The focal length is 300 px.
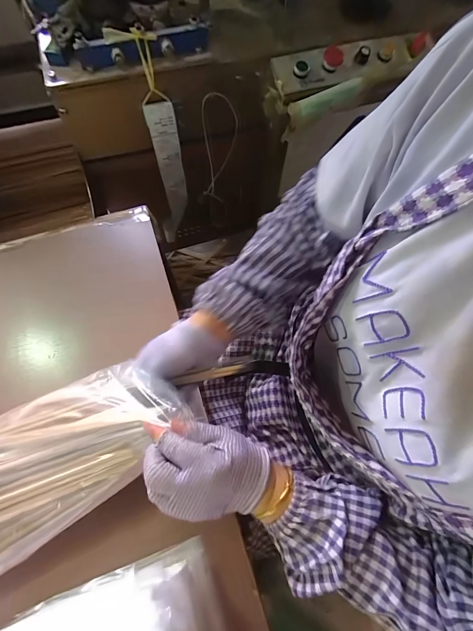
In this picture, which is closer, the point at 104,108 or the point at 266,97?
the point at 104,108

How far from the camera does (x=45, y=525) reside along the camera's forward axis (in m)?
0.318

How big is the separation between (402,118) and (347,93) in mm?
477

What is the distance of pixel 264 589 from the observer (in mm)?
693

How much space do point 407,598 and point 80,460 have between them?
32.6 centimetres

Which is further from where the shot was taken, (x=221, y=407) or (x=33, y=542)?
(x=221, y=407)

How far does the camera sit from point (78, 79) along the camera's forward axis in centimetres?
49.1

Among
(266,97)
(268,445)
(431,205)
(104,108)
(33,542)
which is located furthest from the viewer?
(266,97)

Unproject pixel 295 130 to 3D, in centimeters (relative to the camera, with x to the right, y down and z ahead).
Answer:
(11.6, -36.3, 59.2)

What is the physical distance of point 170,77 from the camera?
0.539 meters

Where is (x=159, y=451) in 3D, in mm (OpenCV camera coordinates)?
(-70, 124, 275)

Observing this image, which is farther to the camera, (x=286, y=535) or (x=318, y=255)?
(x=318, y=255)

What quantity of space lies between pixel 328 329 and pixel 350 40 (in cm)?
65.0

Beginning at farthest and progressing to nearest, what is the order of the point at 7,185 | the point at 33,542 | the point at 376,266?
the point at 7,185 > the point at 33,542 > the point at 376,266

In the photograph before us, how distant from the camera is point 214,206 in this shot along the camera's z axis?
0.838 metres

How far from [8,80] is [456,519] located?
881mm

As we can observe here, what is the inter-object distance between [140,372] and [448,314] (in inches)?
11.12

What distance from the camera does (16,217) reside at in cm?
72.5

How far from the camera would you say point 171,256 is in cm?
108.2

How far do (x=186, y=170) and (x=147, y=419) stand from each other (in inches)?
23.79

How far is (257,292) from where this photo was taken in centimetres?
34.0

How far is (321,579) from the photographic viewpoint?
262mm

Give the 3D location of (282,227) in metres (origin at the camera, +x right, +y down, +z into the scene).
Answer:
(0.053, -0.102, 0.351)
